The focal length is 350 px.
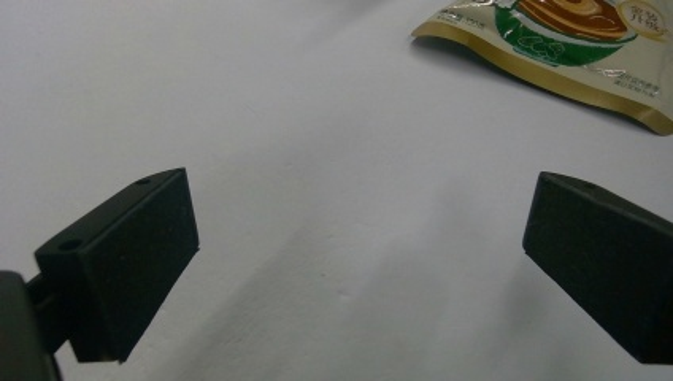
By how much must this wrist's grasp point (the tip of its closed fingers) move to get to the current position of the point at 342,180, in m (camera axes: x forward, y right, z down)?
(0.033, -0.008, -0.006)

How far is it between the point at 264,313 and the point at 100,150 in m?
0.113

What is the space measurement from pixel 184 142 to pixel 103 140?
4.0 cm

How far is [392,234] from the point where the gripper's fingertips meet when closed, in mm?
27

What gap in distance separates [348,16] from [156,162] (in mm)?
136

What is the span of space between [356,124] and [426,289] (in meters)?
0.079

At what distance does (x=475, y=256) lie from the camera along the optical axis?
0.125 meters

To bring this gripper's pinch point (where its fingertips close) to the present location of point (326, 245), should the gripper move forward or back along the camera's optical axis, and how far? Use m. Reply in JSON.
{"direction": "forward", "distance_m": 0.018}

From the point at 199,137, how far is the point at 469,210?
0.404 ft

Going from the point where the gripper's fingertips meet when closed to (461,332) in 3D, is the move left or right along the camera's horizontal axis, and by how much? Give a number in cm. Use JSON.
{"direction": "right", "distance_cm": 3.1}

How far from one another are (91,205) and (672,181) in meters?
0.237

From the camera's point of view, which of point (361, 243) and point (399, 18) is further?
point (399, 18)

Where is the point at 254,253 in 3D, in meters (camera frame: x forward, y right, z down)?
(0.130, -0.031, 0.023)

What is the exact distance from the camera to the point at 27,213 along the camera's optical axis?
14.3 cm

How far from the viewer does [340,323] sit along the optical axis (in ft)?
0.378

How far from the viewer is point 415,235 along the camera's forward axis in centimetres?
13.0

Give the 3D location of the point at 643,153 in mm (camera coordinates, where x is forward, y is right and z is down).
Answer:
(144, 130, -16)

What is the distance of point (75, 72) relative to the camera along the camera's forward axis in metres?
0.189

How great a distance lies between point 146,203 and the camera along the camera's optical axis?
7.3 centimetres

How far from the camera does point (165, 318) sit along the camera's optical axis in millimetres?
119

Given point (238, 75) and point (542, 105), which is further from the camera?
point (238, 75)

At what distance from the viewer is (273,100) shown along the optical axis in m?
0.170

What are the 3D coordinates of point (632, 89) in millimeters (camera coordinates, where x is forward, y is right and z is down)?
(150, 130, -45)

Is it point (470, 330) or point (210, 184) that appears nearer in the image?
point (470, 330)

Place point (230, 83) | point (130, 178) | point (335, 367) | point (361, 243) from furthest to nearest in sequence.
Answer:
point (230, 83), point (130, 178), point (361, 243), point (335, 367)

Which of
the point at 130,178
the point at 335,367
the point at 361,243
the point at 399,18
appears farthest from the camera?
the point at 399,18

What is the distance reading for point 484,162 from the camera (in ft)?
0.477
